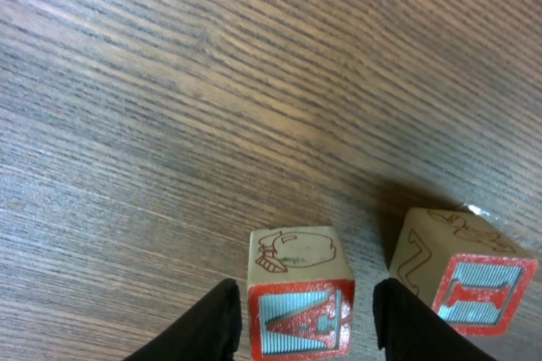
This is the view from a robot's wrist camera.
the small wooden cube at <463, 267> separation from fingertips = 5 cm
